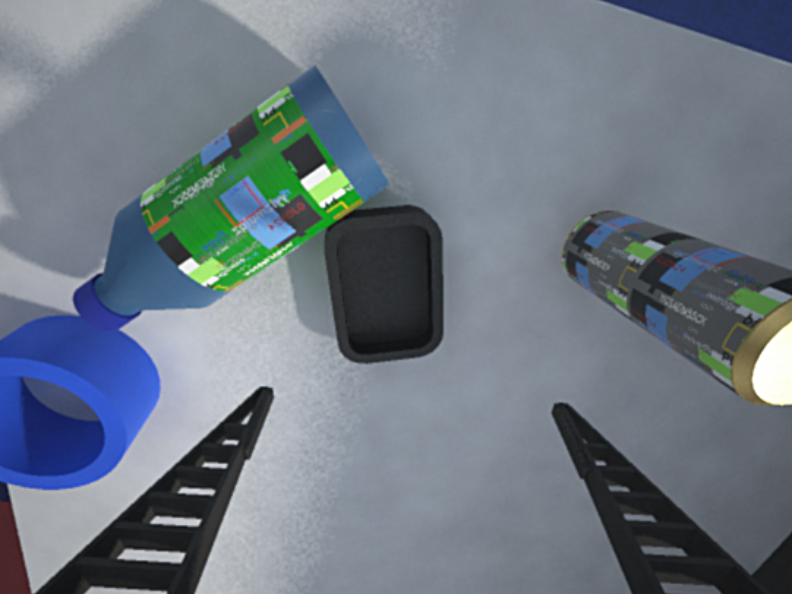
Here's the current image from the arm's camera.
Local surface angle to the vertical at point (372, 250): 90°
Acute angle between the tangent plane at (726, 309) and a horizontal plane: 90°
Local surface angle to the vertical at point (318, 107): 60°
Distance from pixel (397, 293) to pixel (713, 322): 16.1 centimetres
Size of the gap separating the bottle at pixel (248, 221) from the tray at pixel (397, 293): 0.6 centimetres
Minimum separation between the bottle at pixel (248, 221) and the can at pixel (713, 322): 13.0 centimetres
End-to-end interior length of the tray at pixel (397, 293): 8.6 centimetres
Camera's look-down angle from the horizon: 64°
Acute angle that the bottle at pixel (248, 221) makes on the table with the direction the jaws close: 35°
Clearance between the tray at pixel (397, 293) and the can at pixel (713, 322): 8.6 centimetres
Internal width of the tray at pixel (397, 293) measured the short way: 5.7 centimetres
